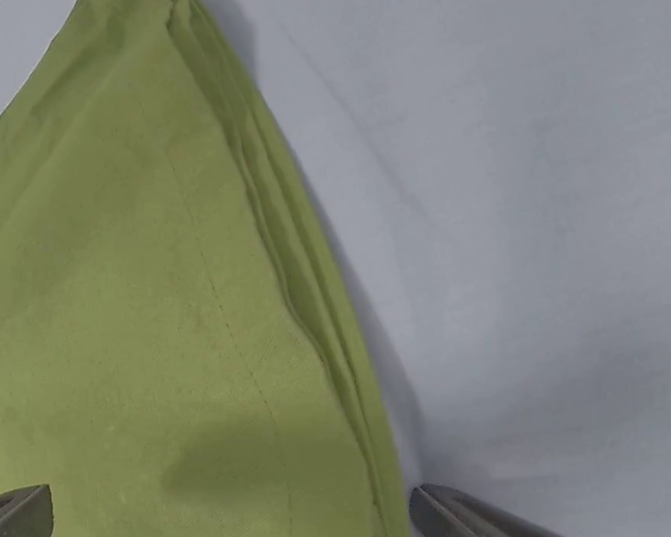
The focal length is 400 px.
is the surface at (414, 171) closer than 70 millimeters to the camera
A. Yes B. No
B. No
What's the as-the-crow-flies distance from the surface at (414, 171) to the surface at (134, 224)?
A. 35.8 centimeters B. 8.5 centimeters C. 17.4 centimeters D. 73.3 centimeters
B. 8.5 centimeters
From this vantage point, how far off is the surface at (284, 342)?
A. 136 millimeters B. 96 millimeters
B. 96 millimeters
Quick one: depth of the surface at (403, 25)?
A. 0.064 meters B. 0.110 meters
B. 0.110 meters
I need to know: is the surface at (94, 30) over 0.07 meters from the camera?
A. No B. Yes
B. Yes
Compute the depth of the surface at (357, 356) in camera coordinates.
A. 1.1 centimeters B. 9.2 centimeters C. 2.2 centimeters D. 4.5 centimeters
B. 9.2 centimeters
